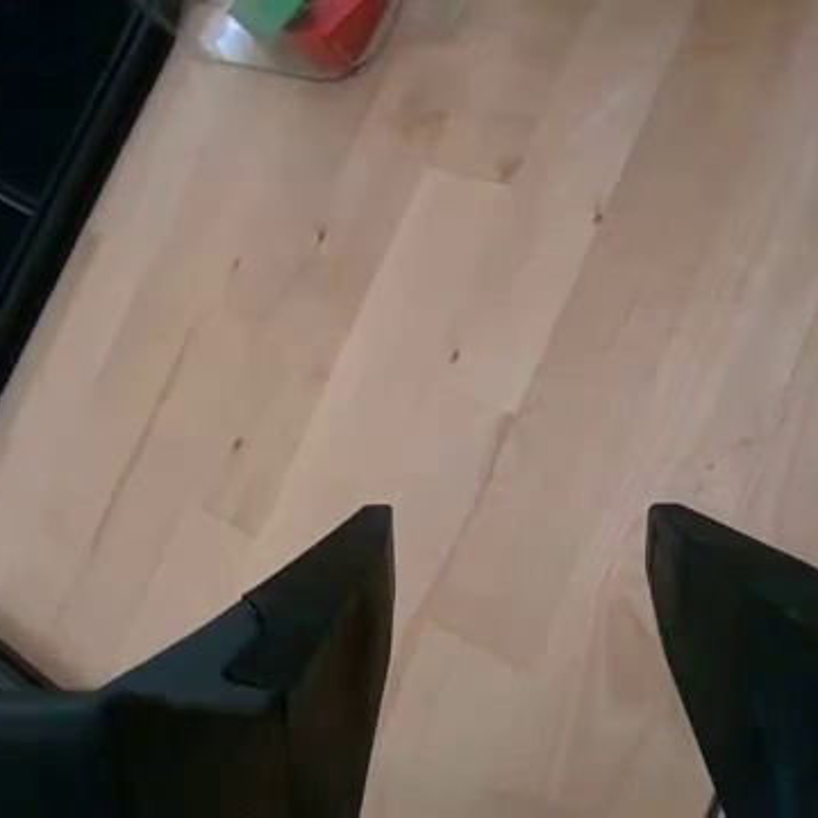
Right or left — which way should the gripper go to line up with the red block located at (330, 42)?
left

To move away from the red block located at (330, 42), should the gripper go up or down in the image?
down

